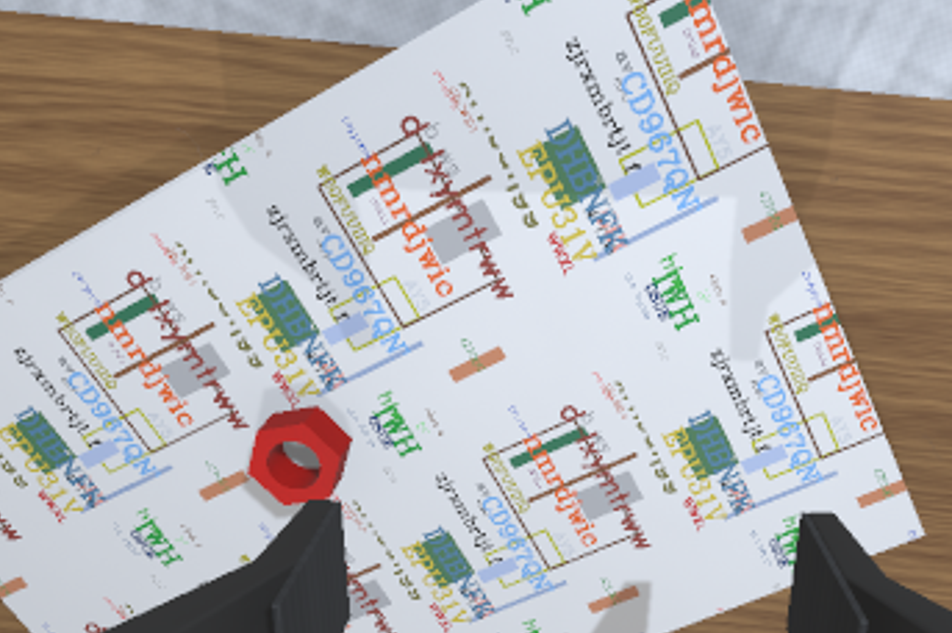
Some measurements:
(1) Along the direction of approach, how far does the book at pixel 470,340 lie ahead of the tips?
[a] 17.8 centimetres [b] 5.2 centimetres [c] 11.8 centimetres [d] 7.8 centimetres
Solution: b
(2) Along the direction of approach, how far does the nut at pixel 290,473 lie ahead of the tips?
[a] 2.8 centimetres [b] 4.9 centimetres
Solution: b
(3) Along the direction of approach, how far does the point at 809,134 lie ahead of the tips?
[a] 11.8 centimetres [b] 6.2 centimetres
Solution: b
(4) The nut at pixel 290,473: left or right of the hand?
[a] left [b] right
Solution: a
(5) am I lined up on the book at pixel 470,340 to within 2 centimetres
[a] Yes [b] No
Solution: b
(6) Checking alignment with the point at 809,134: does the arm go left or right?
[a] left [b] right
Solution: b
